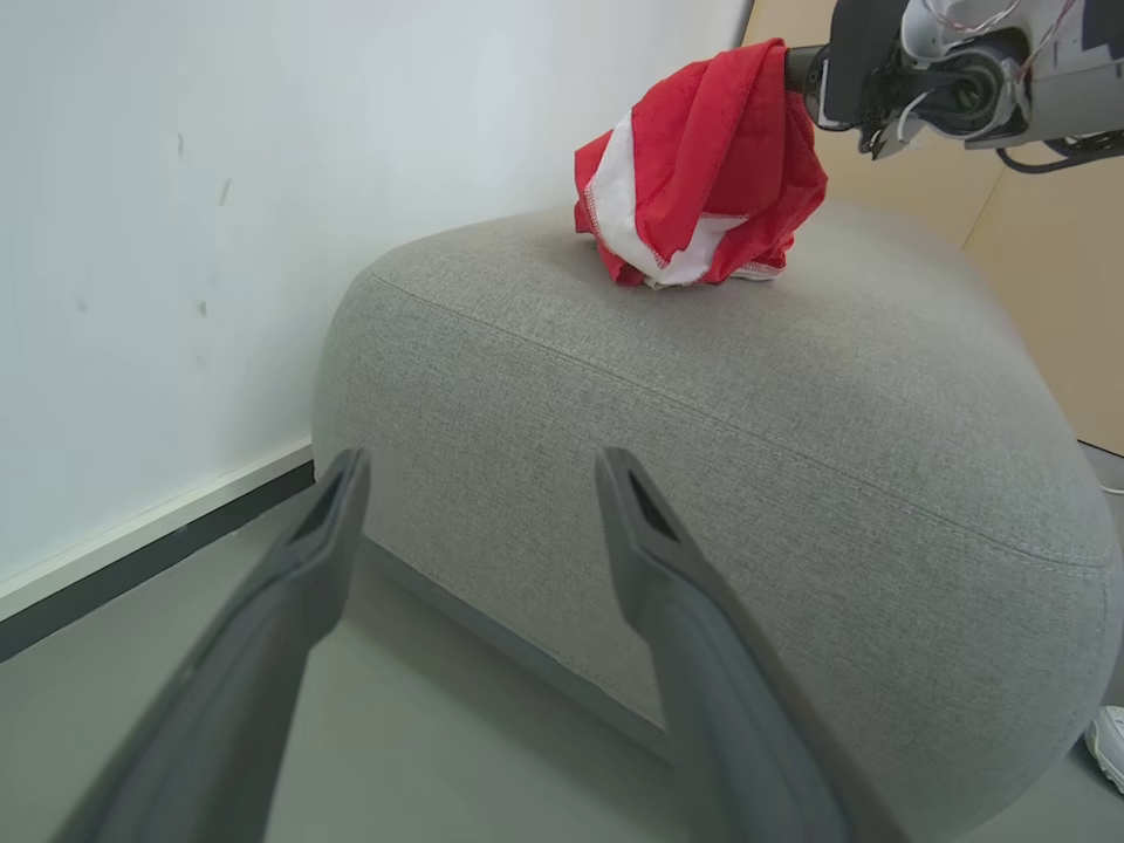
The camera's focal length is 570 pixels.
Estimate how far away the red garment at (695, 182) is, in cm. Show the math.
Physical span ~ 12.7 cm
Endpoints: (668, 77), (721, 281)
Apparent span = sqrt((721 - 668)**2 + (281 - 77)**2) = 211 px
Depth = focal length * physical span / apparent span = 570 * 12.7 / 211 = 34.3 cm
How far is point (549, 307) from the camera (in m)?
0.380
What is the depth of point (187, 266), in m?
0.449
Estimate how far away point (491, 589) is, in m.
0.422
